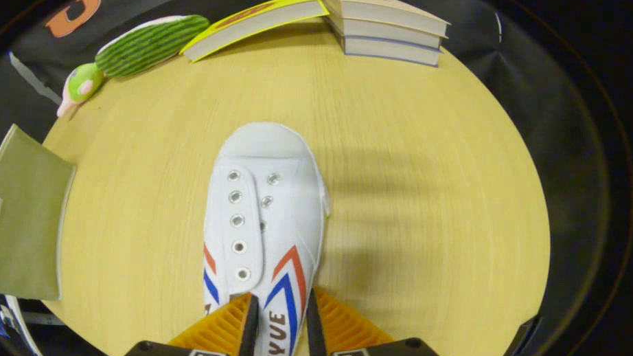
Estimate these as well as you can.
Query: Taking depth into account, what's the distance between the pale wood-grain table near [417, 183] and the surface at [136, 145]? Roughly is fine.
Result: about 35 cm
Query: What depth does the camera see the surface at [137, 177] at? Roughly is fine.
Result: about 20 cm
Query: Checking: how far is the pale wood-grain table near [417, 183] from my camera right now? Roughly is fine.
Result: about 20 cm
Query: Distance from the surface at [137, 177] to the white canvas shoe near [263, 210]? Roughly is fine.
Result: about 19 cm
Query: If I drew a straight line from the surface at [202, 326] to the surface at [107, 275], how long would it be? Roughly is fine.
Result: about 18 cm
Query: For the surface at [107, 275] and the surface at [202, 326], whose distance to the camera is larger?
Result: the surface at [107, 275]
